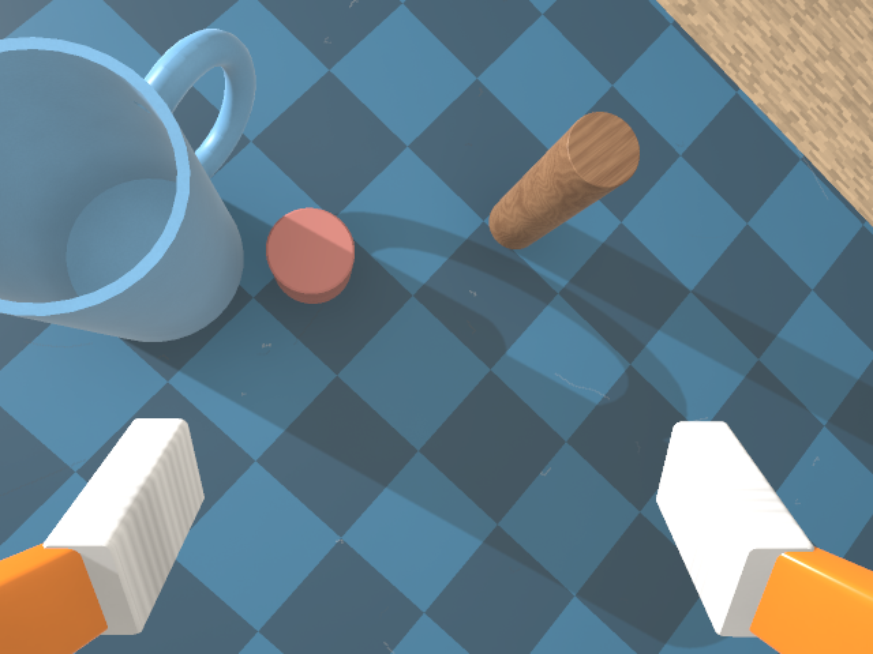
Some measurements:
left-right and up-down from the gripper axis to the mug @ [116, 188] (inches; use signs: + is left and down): [5, 0]
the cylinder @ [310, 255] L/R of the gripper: left
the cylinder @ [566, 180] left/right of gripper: right
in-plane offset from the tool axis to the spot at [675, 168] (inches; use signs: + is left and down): [-5, 0]
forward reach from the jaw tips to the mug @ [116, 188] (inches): 6
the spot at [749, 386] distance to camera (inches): 11
